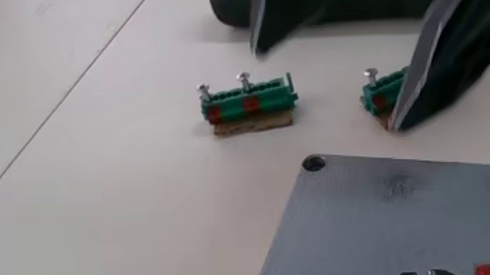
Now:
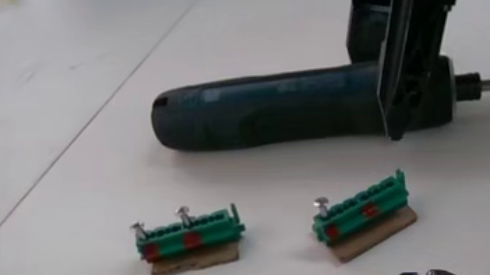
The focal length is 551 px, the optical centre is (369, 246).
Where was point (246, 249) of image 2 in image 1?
[299, 116]
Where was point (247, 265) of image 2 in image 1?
[300, 130]
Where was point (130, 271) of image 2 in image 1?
[194, 132]
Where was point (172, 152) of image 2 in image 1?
[227, 28]
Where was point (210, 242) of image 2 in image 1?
[266, 107]
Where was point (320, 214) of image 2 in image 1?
[369, 84]
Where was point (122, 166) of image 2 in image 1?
[180, 39]
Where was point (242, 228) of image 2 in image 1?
[295, 97]
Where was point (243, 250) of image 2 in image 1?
[296, 117]
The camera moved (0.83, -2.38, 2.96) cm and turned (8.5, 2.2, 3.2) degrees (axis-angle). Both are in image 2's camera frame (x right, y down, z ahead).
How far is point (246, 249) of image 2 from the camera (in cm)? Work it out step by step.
Match in image 1: (299, 116)
Lens distortion: small
With the camera's turn undone = (299, 116) rotated by (-8.5, -2.2, -3.2) degrees = (274, 204)
Parallax in y = 204 − 249 = -45 px
Pixels from centre = 204 − 246 = -42 px
Depth = (focal length × move down − pixels from centre × move ahead) ÷ parallax = (551 × (-2.38) − (-42) × 2.96) ÷ (-45) = (-1311.38 − (-124.32)) ÷ (-45) = -1187.06 ÷ (-45) = 26.4 cm
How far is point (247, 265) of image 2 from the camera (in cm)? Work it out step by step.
Match in image 1: (300, 130)
Lens distortion: small
With the camera's turn undone = (300, 130) rotated by (-8.5, -2.2, -3.2) degrees = (276, 217)
Parallax in y = 217 − 265 = -48 px
Pixels from centre = 217 − 246 = -29 px
Depth = (focal length × move down − pixels from centre × move ahead) ÷ parallax = (551 × (-2.38) − (-29) × 2.96) ÷ (-48) = (-1311.38 − (-85.84)) ÷ (-48) = -1225.54 ÷ (-48) = 25.5 cm
